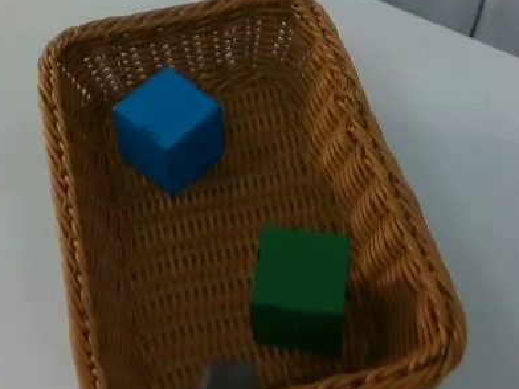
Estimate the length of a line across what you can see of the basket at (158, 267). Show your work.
Physical span ≈ 19.5 cm
Edge pixels: (61, 245), (403, 178)
Apparent span = √((403 - 61)² + (245 - 178)²) = 349 px
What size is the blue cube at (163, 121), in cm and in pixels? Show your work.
Physical span ≈ 6.9 cm
Edge pixels: (136, 89), (204, 171)
Apparent span = √((204 - 136)² + (171 - 89)²) = 107 px
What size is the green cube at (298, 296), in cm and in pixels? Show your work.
Physical span ≈ 6.5 cm
Edge pixels: (292, 347), (307, 232)
Apparent span = √((307 - 292)² + (347 - 232)²) = 116 px
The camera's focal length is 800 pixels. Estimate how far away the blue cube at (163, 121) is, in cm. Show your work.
Depth = focal length × physical span / apparent span = 800 × 6.9 / 107 = 51.6 cm
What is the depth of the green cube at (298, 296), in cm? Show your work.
Depth = focal length × physical span / apparent span = 800 × 6.5 / 116 = 44.8 cm
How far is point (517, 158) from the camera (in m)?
0.535
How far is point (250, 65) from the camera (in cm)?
57.3
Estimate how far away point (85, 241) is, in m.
0.454
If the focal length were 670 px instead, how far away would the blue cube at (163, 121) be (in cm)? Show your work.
Depth = focal length × physical span / apparent span = 670 × 6.9 / 107 = 43.2 cm
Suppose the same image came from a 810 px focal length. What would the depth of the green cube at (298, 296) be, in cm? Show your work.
Depth = focal length × physical span / apparent span = 810 × 6.5 / 116 = 45.4 cm
